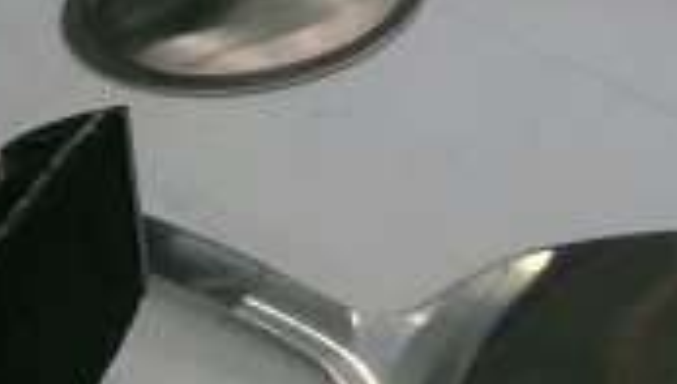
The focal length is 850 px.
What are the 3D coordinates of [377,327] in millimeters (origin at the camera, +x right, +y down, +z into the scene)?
(10, 33, 216)

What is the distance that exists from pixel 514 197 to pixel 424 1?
0.11m

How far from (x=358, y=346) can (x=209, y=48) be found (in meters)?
0.14

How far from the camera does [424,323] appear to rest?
211mm

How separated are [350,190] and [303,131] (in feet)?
0.11

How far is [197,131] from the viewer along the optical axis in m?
0.28

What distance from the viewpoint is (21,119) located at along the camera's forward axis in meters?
0.29

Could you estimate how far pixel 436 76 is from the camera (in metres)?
0.29

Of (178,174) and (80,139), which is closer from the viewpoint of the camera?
(80,139)

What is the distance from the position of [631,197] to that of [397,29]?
0.11 meters

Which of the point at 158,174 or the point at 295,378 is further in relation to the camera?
the point at 158,174

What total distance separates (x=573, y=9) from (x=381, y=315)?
0.16 metres

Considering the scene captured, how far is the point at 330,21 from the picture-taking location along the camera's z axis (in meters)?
0.31

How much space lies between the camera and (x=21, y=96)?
30.5 cm

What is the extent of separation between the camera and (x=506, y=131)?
10.55 inches

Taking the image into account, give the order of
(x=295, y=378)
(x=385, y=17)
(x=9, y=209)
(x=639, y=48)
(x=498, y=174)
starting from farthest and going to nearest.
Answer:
(x=385, y=17) → (x=639, y=48) → (x=498, y=174) → (x=295, y=378) → (x=9, y=209)

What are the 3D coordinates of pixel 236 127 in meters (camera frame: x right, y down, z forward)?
(-0.033, -0.022, 0.282)

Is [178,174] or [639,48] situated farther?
[639,48]

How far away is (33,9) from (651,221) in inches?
9.98

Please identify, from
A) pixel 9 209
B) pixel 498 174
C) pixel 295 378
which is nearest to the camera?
pixel 9 209

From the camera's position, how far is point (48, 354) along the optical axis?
0.253 feet

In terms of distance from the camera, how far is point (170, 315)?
0.747ft

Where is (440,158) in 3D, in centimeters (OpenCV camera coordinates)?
(3.2, -1.0, 26.1)
